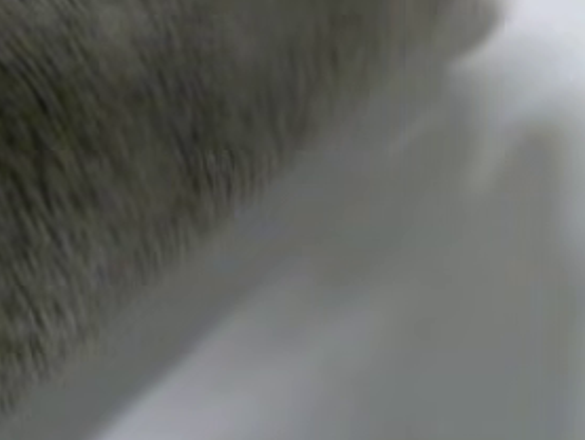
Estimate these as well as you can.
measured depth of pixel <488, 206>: 19 cm.
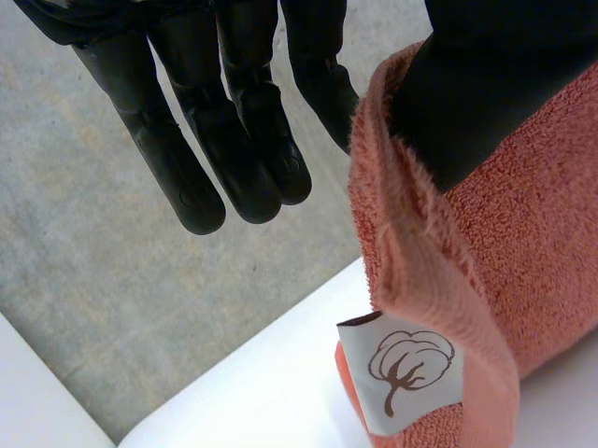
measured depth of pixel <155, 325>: 62 cm.
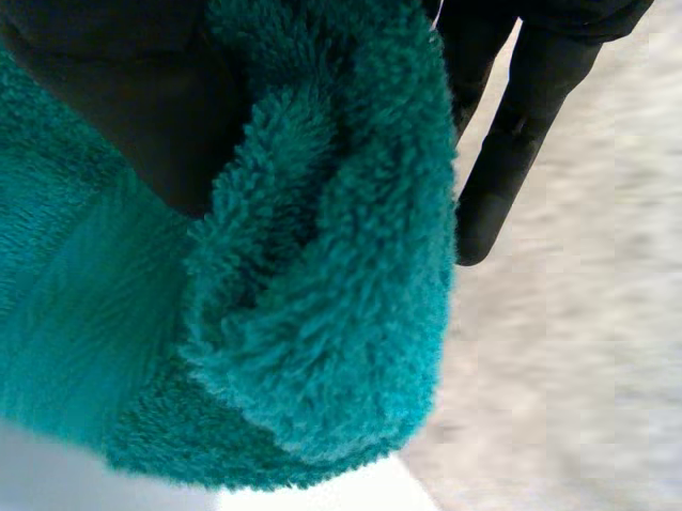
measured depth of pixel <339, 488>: 37 cm.
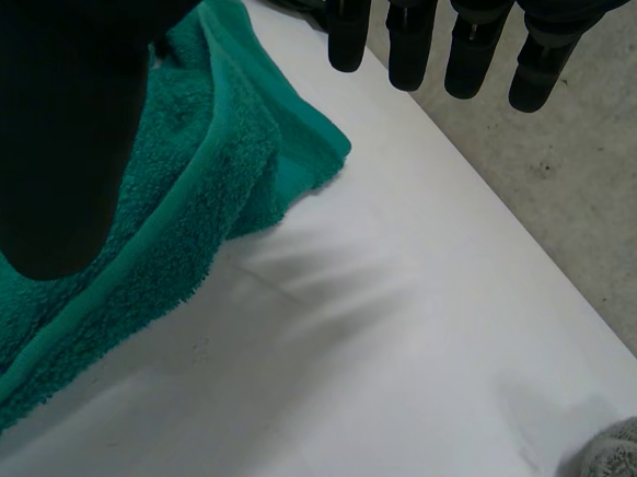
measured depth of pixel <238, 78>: 22 cm.
